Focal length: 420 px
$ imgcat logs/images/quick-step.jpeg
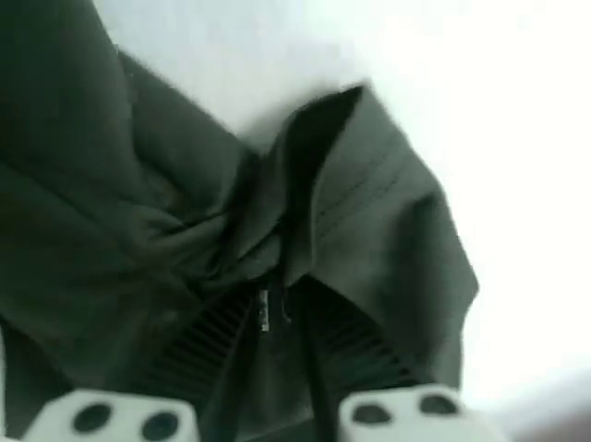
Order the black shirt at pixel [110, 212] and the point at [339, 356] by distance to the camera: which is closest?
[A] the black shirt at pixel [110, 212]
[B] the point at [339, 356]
B
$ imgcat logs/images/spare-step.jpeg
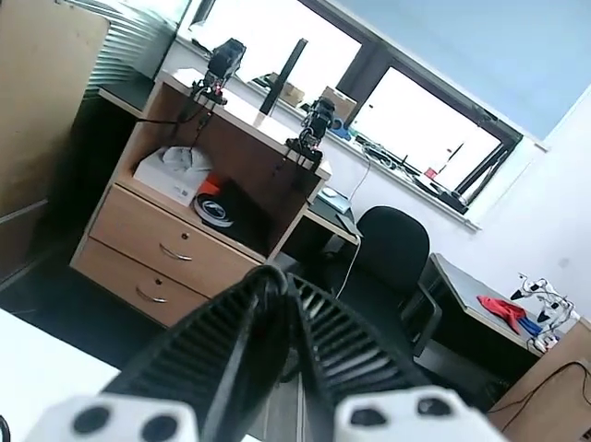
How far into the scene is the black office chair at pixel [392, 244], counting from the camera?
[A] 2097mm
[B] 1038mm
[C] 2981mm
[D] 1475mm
A
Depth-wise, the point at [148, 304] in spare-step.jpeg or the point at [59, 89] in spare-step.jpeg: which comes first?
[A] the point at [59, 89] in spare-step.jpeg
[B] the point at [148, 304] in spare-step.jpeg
A
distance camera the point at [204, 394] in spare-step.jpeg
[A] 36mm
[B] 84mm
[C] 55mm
B
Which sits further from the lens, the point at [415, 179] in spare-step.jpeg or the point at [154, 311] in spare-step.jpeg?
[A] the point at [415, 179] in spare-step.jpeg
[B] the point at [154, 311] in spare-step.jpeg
A
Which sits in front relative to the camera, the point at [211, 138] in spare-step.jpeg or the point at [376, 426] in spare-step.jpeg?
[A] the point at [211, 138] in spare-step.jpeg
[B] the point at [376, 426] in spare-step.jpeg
B
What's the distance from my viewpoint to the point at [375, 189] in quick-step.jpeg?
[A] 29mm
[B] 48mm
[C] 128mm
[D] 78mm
C
